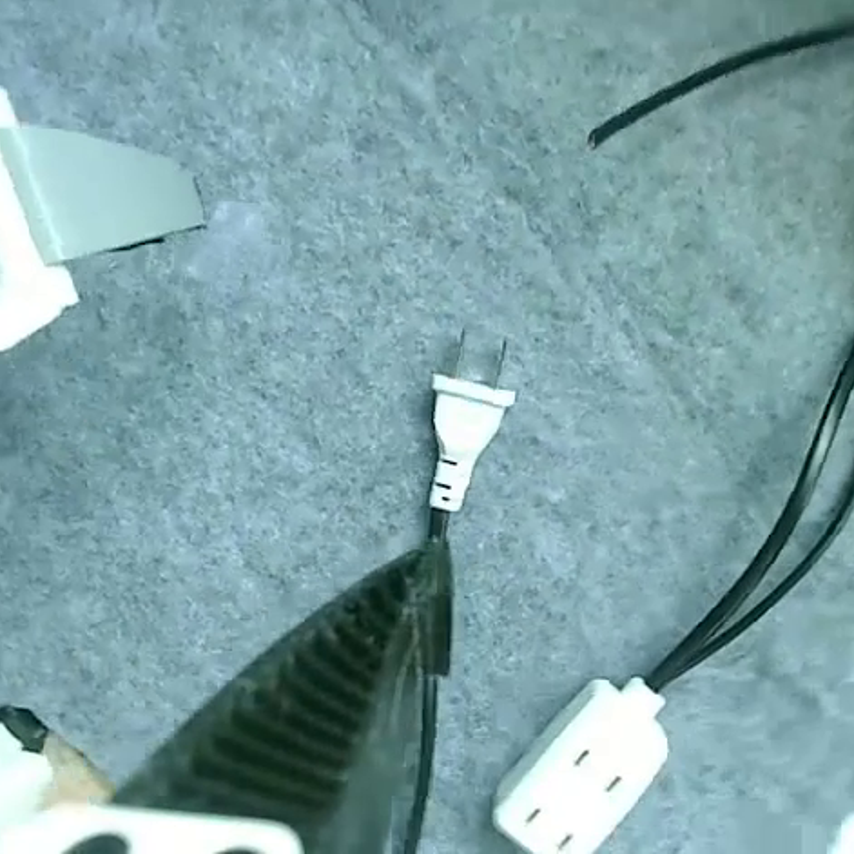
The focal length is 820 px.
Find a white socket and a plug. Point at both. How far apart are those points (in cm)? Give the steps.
White socket: pixel (582, 778), depth ~ 25.3 cm
Plug: pixel (466, 425), depth ~ 25.2 cm
Difference in the image plane ~ 11.5 cm
Depth difference = 25.3 - 25.2 = 0.1 cm
Distance = sqrt(difference in the image plane**2 + depth difference**2) = sqrt(11.5**2 + 0.1**2) = 11.5 cm
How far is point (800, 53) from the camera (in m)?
0.257
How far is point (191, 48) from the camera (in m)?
0.255
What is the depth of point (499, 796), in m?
0.259
